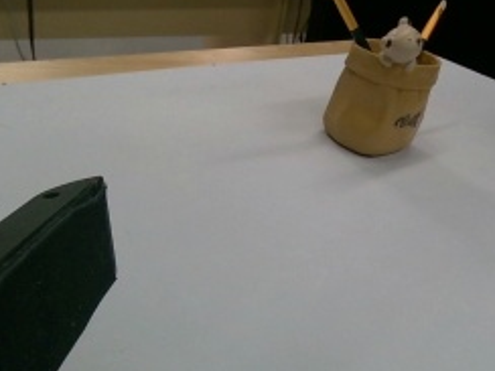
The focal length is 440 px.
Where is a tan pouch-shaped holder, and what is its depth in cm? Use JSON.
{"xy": [378, 102], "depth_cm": 33.4}
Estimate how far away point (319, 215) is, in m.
0.276
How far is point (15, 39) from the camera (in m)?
1.369
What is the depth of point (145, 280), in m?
0.205
